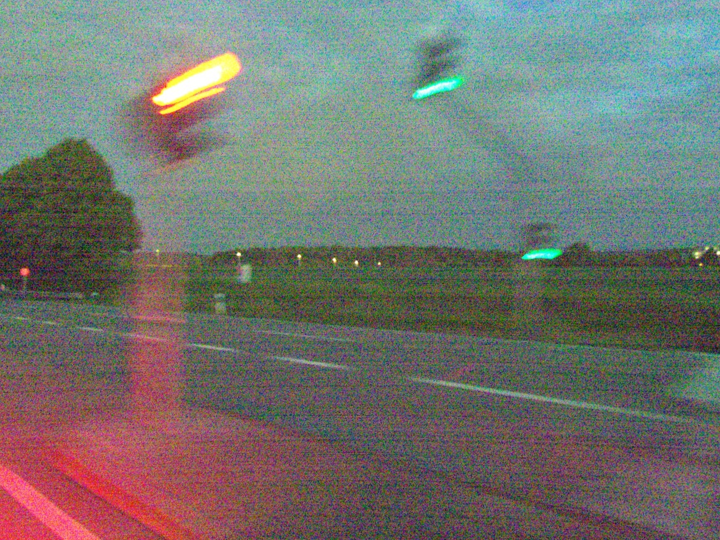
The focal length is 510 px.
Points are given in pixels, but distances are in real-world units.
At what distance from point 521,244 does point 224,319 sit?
460 inches

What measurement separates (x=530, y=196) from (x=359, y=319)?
8.59 metres

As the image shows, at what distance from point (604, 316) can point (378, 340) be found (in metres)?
8.08

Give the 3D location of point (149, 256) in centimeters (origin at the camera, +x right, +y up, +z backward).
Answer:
(-182, 11, -437)

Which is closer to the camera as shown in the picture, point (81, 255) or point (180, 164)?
point (180, 164)

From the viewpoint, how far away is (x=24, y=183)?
42456 mm

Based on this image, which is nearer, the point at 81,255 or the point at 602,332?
the point at 602,332

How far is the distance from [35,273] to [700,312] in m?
56.3

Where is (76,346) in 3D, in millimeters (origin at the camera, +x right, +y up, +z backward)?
(-6006, -1574, -10683)

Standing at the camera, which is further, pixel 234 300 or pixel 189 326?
pixel 234 300

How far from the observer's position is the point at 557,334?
14590 millimetres

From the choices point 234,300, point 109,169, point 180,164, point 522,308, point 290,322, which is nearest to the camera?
point 180,164

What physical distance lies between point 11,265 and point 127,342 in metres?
54.0

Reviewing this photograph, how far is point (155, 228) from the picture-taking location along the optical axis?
4347 millimetres

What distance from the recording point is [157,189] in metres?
4.33

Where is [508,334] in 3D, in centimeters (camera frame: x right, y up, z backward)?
(475, -200, -1645)

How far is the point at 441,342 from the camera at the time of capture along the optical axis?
42.6 ft

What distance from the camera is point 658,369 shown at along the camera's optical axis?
9.26 meters

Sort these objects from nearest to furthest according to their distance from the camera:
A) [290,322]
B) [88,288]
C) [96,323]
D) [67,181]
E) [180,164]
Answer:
[180,164] → [96,323] → [290,322] → [67,181] → [88,288]

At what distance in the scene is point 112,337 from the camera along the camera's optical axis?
12.8m

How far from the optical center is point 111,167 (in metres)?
46.2

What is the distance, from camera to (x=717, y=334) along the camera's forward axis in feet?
48.3

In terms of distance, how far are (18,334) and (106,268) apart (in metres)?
31.3
